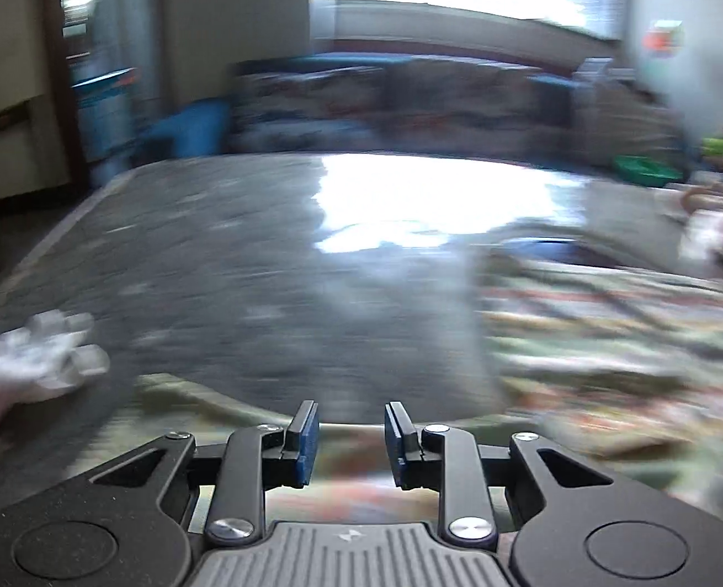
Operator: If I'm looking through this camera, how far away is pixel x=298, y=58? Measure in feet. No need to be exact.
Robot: Pixel x=298, y=58 has a depth from the camera of 5 ft.
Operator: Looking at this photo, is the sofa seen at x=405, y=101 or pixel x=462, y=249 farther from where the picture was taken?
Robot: Seen from the camera, of the sofa seen at x=405, y=101 and pixel x=462, y=249 the further one is the sofa seen at x=405, y=101.
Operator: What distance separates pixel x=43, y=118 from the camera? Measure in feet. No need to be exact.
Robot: From where the picture was taken, pixel x=43, y=118 is about 6 ft away.
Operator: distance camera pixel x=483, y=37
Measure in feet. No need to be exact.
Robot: From the viewpoint of this photo, pixel x=483, y=37 is 7 ft away.
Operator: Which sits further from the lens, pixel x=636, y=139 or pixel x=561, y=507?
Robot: Of pixel x=561, y=507 and pixel x=636, y=139, the one farther from the camera is pixel x=636, y=139.
